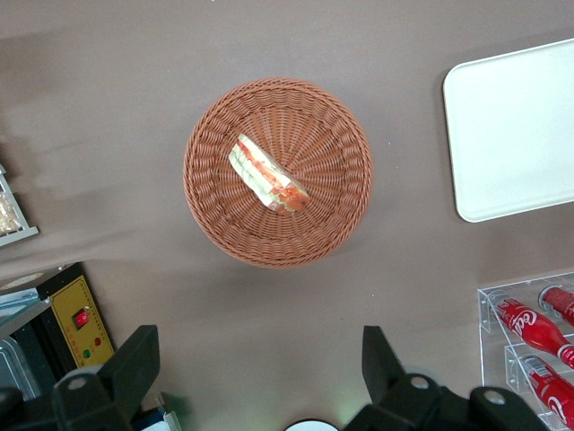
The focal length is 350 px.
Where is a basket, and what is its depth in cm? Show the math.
Location: (293, 120)
Edge pixels: (277, 78), (277, 267)
Apparent size = 267 − 78 = 189 px
Real size ≈ 28.9 cm
Depth = focal length × real size ÷ apparent size = 350 × 28.9 ÷ 189 = 53.5 cm
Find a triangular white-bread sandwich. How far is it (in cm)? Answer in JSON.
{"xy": [282, 193], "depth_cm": 47.1}
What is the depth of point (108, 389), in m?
0.112
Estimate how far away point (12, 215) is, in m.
0.579
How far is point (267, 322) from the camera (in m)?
0.650
